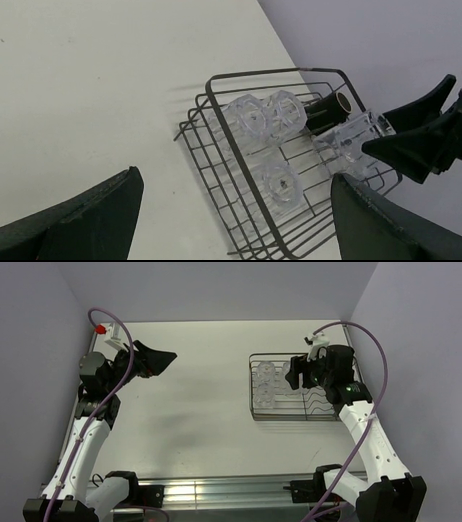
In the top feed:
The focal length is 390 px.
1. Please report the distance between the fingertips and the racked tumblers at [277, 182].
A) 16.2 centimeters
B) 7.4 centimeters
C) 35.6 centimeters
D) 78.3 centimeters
C
